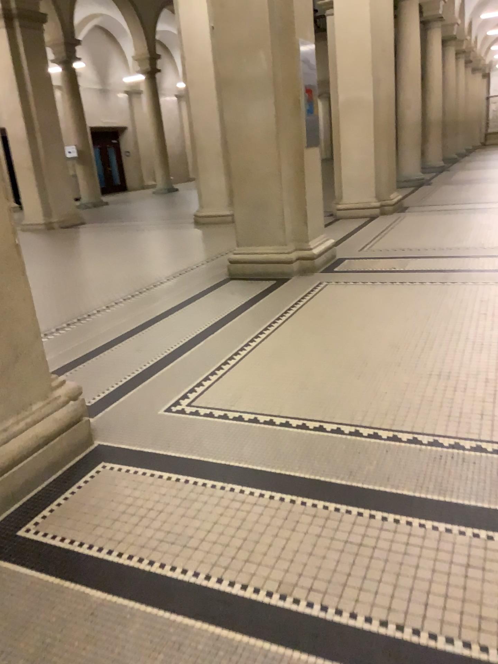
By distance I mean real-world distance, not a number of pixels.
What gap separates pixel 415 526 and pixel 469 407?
888mm

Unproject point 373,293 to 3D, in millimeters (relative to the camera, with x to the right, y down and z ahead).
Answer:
(1009, -254, 4418)

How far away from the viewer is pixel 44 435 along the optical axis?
224 centimetres

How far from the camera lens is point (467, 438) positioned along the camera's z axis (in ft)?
7.24

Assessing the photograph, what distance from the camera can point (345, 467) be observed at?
6.98 feet

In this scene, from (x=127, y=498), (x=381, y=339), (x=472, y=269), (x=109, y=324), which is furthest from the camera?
(x=472, y=269)

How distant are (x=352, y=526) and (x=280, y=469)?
1.45 feet

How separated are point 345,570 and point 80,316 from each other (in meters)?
3.49

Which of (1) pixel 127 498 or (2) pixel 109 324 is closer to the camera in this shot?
(1) pixel 127 498

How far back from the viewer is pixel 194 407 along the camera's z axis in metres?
2.78

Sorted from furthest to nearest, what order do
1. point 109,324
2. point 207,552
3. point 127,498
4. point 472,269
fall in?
point 472,269 → point 109,324 → point 127,498 → point 207,552

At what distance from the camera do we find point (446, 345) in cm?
319

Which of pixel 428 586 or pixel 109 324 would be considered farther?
pixel 109 324

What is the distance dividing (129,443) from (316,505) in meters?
0.96

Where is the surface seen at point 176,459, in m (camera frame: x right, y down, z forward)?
(-0.30, 0.56, 2.31)

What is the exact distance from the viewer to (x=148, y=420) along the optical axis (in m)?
2.69

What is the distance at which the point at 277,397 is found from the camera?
2799 millimetres

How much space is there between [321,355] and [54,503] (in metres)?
1.74

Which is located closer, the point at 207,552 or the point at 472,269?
the point at 207,552

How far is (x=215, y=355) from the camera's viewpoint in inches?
136

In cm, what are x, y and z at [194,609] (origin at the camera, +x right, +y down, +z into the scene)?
(-15, 79, 152)

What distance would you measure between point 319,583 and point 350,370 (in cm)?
156

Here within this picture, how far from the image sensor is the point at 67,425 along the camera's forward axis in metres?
2.36
